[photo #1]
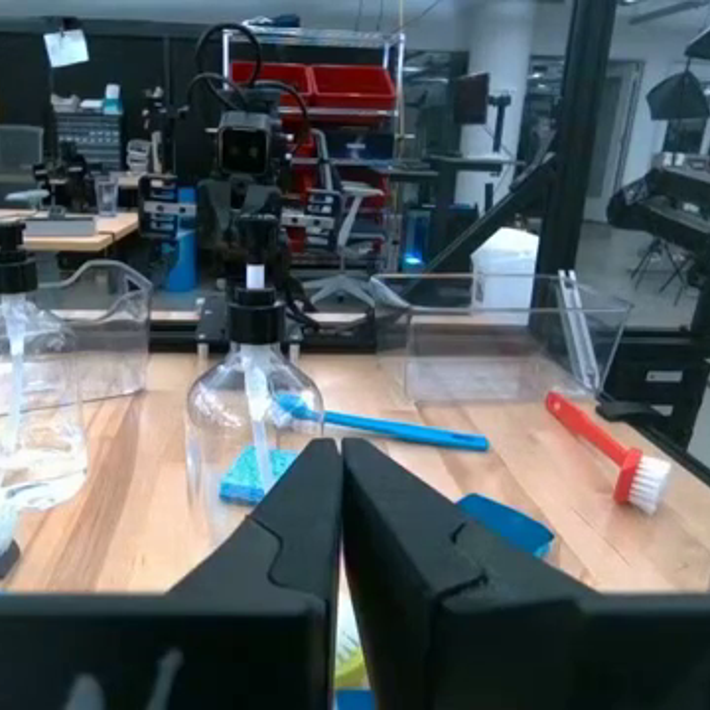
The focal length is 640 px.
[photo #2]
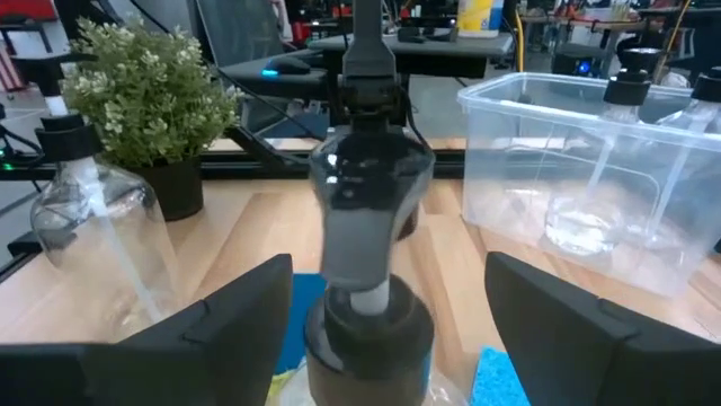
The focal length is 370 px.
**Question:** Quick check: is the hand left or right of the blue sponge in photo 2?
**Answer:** left

